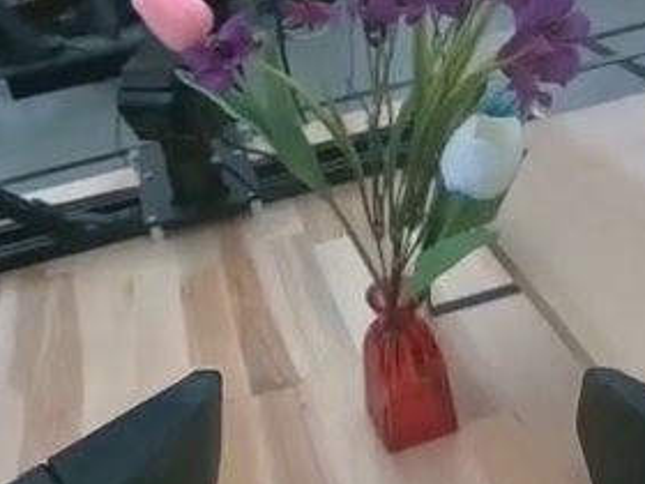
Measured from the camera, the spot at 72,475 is 7.1 centimetres away.
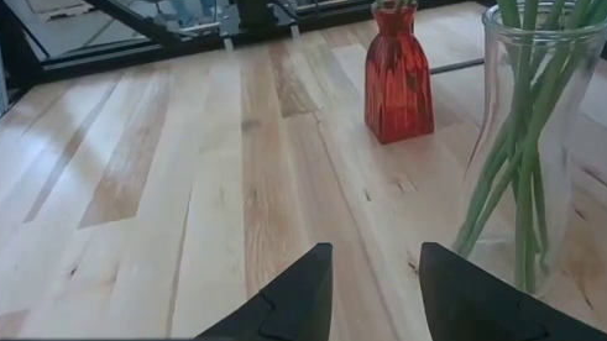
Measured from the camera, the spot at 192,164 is 38.2 centimetres away.
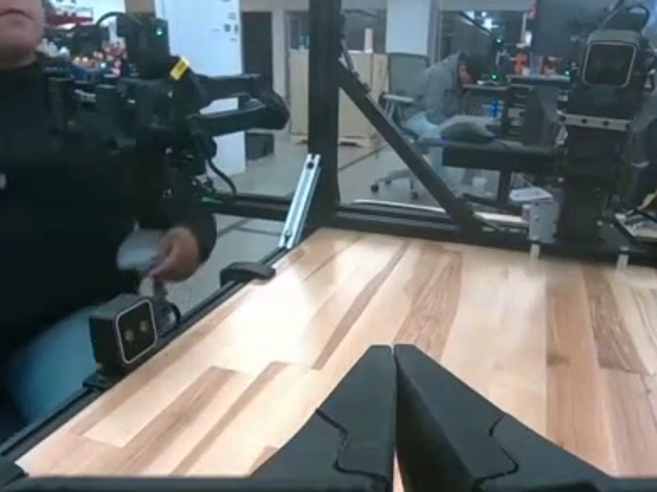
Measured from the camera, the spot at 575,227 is 70.2 centimetres away.
